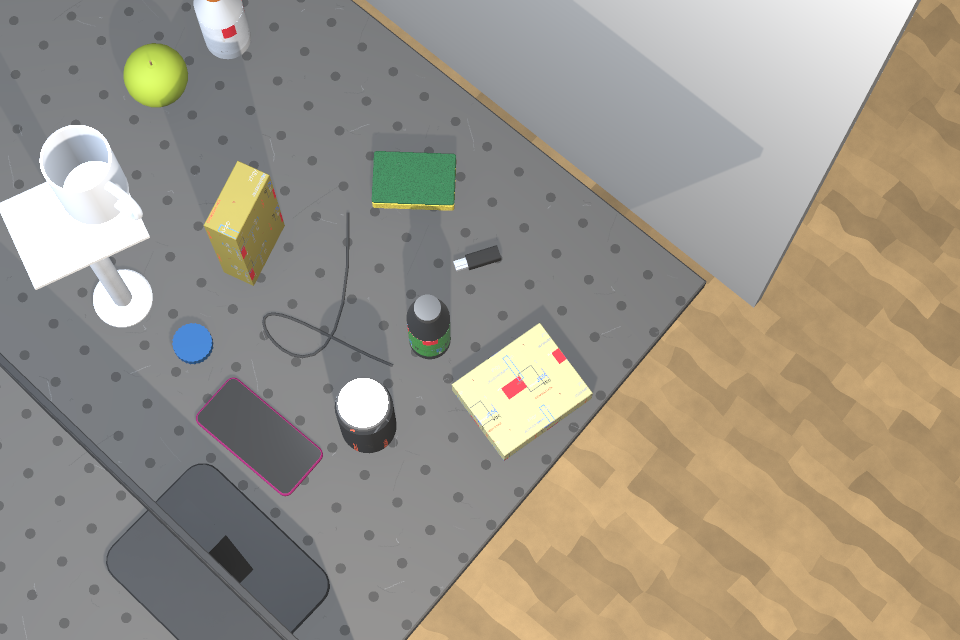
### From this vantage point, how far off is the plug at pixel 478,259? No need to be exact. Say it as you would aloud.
Two hundred forty-one centimetres

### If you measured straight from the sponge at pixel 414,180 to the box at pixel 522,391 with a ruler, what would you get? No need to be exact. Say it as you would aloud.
Twenty-nine centimetres

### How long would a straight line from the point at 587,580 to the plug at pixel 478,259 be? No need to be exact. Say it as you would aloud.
Ninety-six centimetres

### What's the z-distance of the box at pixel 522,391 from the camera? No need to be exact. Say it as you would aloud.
Two hundred thirty-five centimetres

